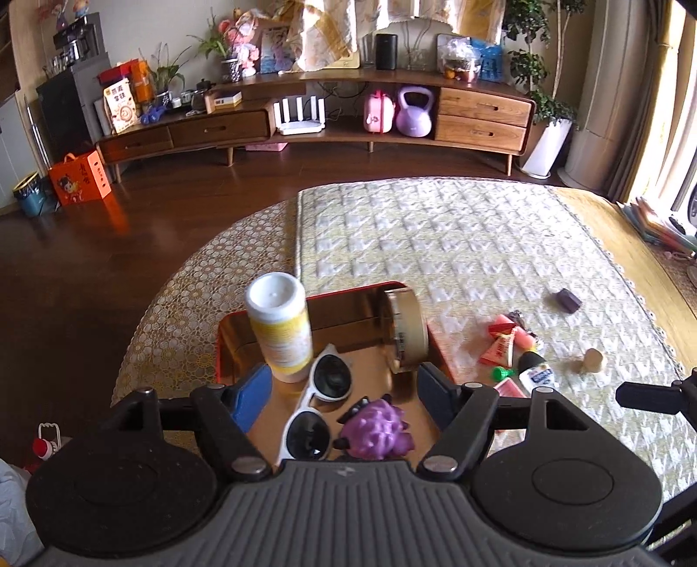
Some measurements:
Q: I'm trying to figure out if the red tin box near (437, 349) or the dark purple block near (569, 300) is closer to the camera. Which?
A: the red tin box
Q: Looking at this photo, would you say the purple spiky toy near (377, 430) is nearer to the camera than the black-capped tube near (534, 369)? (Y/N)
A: Y
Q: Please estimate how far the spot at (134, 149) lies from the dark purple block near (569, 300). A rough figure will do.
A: 208cm
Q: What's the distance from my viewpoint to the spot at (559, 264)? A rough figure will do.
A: 41cm
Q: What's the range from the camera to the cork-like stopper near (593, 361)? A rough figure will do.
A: 28cm
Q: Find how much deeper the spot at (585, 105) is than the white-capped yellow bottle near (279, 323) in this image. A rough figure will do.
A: 100cm
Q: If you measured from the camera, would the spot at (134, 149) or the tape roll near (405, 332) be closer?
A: the tape roll near (405, 332)
